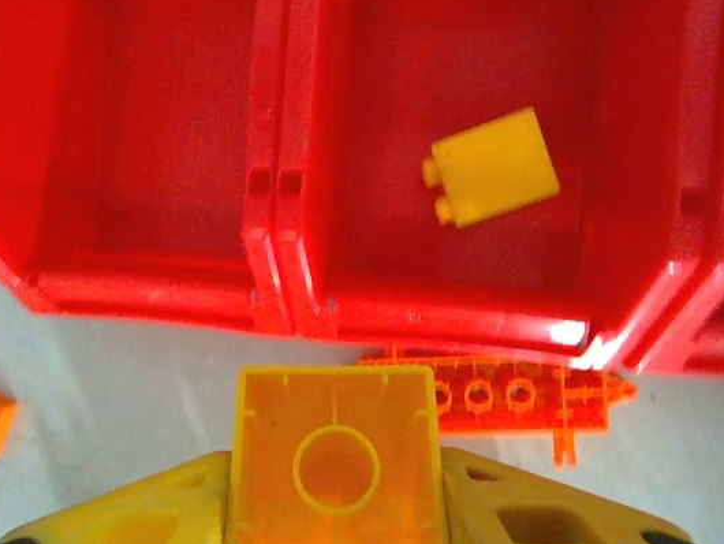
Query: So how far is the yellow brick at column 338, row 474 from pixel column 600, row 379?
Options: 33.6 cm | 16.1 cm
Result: 16.1 cm
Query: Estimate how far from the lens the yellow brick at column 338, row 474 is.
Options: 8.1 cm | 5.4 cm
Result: 8.1 cm
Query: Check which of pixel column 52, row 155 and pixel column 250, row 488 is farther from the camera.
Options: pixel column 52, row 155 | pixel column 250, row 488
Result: pixel column 52, row 155
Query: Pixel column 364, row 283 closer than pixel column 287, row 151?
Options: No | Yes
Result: No
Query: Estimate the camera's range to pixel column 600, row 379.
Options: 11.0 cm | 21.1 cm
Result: 21.1 cm
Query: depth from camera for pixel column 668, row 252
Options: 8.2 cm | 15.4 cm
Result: 15.4 cm
